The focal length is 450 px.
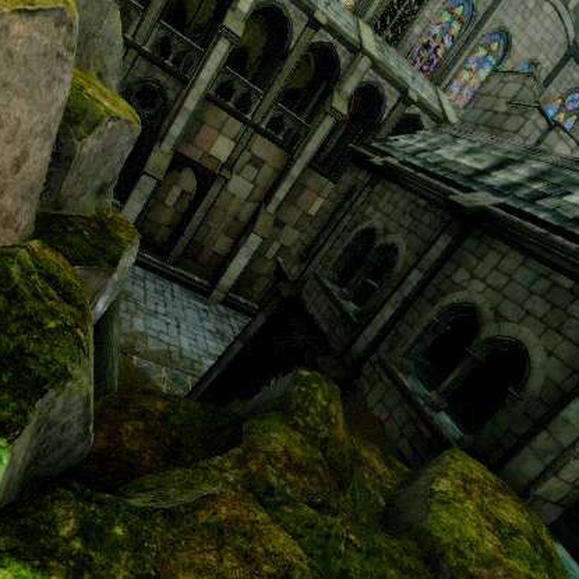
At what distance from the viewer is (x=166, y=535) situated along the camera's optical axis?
2.25m

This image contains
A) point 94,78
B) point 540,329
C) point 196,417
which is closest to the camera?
point 94,78

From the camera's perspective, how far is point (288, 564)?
2.66 metres

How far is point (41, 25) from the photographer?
303cm

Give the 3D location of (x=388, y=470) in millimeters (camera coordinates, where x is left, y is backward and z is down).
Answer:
(-1247, -6156, 2354)

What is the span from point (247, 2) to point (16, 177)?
18229mm

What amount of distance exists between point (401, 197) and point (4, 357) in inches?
405

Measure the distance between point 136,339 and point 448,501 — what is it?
13257 mm

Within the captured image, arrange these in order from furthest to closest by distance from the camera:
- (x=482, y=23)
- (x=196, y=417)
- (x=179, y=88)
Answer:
(x=482, y=23), (x=179, y=88), (x=196, y=417)

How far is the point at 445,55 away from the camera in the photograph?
25.3m

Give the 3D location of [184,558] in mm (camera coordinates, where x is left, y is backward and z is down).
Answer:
(518, -2177, 1294)

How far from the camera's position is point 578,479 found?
6.42 meters

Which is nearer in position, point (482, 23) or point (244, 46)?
point (482, 23)

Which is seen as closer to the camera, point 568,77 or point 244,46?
point 568,77

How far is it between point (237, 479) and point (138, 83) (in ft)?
62.3

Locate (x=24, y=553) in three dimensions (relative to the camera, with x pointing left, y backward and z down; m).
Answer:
(1.02, -1.66, 1.01)

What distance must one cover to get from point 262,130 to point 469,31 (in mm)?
13439

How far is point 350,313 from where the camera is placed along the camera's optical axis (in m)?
10.6

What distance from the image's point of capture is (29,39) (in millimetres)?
2987

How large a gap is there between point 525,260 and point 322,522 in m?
5.89

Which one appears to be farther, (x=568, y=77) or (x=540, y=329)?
(x=568, y=77)

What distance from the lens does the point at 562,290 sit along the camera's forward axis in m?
7.19

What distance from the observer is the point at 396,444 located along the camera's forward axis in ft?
27.6
